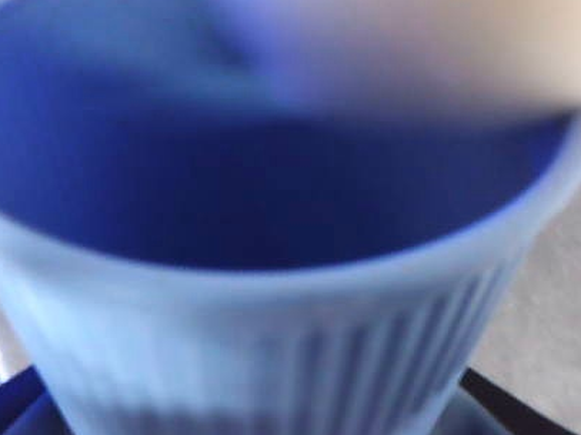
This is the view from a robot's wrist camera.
Ranking the spot at [286, 384] and the spot at [511, 170] by depth, the farther comes out as the spot at [511, 170].
The spot at [518, 344] sits 278 mm from the camera.
The segment joining the spot at [263, 6] and the spot at [511, 170] has a length of 53 mm.
The distance from the camera to the spot at [263, 6] comes out to 114 mm.
The spot at [72, 34] is farther from the camera than the spot at [194, 337] by 38 mm.
The spot at [286, 384] and the spot at [72, 34] sit about 65 mm from each other.
Measured in 3D, the distance from the spot at [100, 7] to the spot at [194, 337] is 63 mm.
Measured from the camera, the spot at [100, 7] is 100 mm away.
